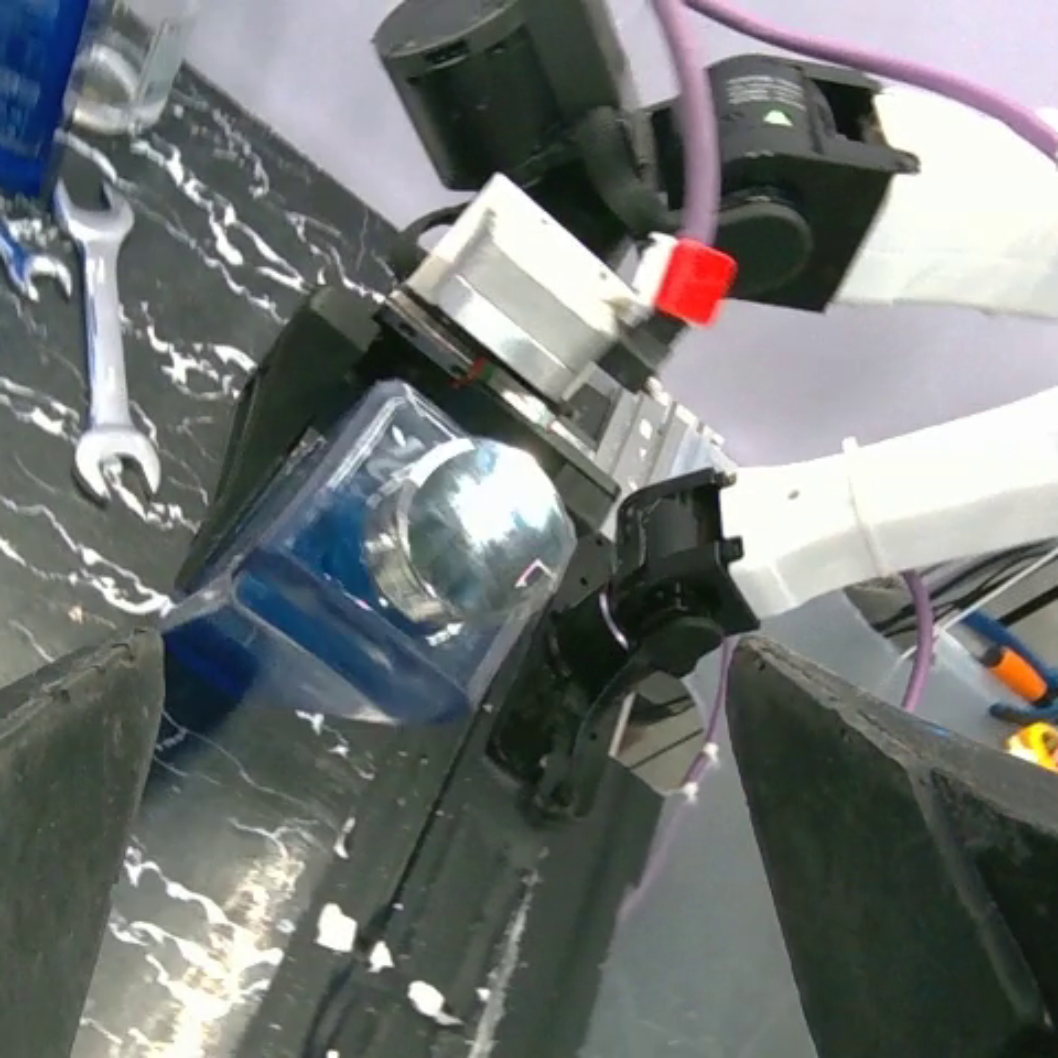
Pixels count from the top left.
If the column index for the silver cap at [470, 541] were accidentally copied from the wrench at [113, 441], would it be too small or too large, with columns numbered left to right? Too small
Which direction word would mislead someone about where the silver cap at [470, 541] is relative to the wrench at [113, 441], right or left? Left
